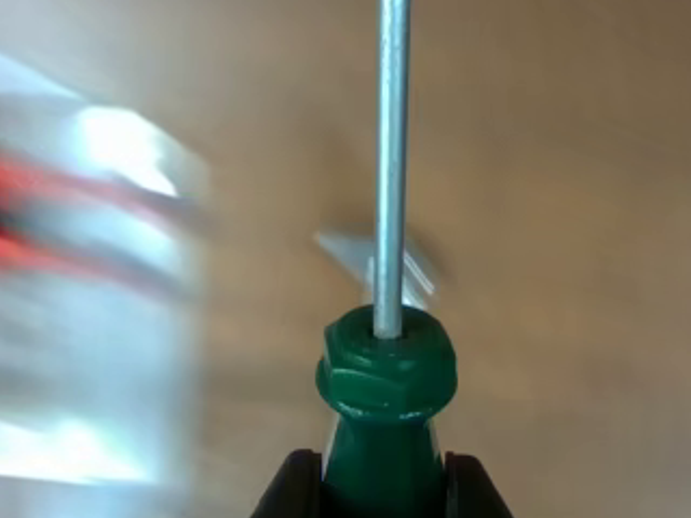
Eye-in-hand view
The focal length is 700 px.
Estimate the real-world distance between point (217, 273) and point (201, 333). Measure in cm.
Straight line: 2.8 cm.
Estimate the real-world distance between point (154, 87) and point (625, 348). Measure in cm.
Straight line: 22.6 cm.
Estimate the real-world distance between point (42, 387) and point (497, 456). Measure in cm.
Straight line: 20.8 cm.
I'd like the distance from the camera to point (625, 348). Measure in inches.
Looks like 10.8 in.
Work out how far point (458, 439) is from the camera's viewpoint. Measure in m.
0.293 m, roughly.
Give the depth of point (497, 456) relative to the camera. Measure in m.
Depth: 0.290 m.
